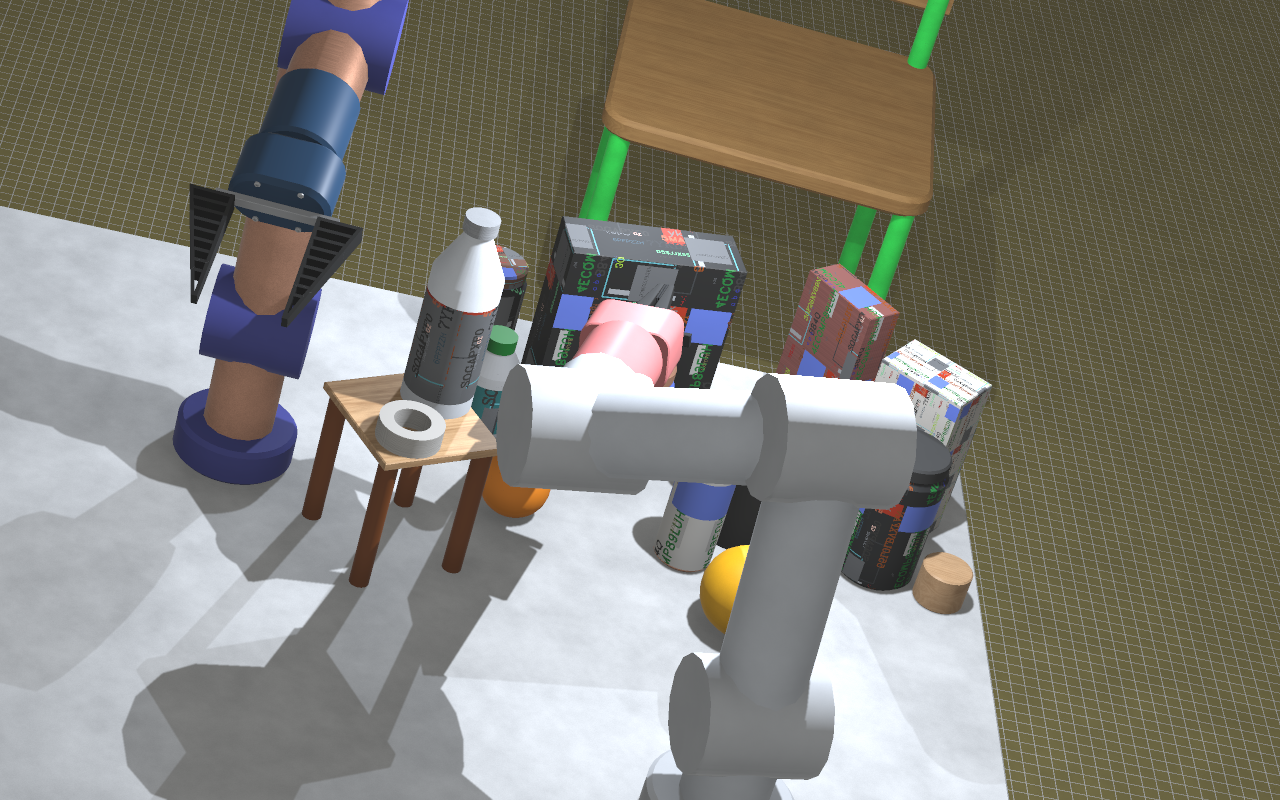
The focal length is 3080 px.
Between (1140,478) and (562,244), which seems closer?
(562,244)

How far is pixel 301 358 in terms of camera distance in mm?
2624

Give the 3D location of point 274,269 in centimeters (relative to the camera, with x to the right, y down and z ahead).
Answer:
(-30.7, -11.0, 259.2)

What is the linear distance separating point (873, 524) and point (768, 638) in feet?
1.446

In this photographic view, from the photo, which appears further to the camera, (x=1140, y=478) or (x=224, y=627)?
(x=1140, y=478)

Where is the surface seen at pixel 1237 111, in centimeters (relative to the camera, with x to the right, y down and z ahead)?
(107.5, -51.9, 554.7)

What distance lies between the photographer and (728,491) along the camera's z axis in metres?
2.708

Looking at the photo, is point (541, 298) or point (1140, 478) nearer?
point (541, 298)

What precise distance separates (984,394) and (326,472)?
0.613 meters

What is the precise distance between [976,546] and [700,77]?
0.735 meters

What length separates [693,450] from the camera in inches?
91.43

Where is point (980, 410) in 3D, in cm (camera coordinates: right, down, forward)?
(31.3, 1.0, 283.6)

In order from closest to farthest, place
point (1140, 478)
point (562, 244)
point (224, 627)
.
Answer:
point (224, 627), point (562, 244), point (1140, 478)

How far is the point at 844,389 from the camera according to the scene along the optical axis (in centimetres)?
228.6

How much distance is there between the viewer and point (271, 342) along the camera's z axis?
2.619 metres

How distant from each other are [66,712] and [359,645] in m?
0.269

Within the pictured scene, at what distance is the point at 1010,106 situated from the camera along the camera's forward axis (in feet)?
17.473

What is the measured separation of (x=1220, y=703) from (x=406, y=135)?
1533 millimetres

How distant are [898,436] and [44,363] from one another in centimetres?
87.7

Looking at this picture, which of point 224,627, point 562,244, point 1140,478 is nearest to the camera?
point 224,627

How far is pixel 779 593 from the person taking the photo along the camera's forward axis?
2.327m

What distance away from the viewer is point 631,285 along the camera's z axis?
2.782 m

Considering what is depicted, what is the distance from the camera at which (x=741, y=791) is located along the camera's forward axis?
2.411 m
